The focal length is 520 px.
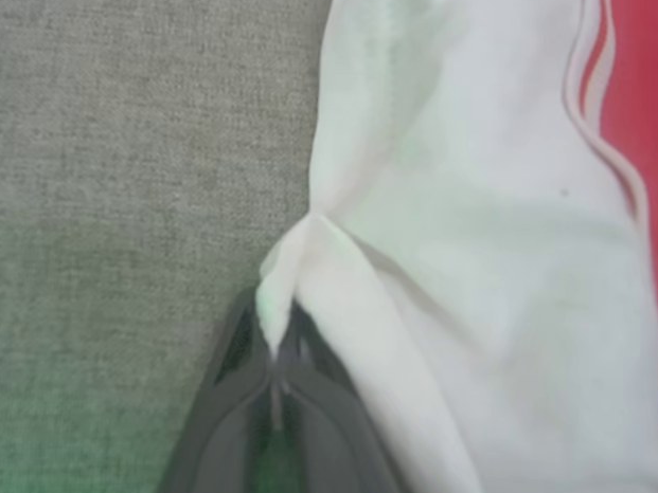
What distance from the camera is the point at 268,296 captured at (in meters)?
0.09

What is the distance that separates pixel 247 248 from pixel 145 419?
0.04 m

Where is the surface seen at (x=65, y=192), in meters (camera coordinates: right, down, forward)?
(-0.050, -0.010, 0.094)

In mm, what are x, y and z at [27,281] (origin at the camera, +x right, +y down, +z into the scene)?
(-52, 6, 86)

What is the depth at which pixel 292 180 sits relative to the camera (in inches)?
4.21

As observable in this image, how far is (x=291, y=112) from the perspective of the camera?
114 millimetres

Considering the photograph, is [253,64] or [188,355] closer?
[188,355]

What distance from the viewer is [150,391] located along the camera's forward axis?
0.08 metres

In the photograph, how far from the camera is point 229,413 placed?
0.229 feet

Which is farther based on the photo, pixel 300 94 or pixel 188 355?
pixel 300 94

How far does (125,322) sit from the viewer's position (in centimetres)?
8.7

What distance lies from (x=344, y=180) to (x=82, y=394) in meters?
0.06

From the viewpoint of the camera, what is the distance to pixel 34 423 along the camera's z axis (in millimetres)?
78

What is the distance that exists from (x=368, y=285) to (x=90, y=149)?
0.06m

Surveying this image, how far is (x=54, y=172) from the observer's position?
0.10m

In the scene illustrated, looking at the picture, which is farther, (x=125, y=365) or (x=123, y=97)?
(x=123, y=97)

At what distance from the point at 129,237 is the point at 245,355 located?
33 millimetres

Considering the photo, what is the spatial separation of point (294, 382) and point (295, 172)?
1.88 inches

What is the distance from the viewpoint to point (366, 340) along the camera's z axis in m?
0.09

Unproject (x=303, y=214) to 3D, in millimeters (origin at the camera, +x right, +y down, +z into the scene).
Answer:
(-5, -6, 104)

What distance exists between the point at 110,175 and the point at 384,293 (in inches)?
2.22
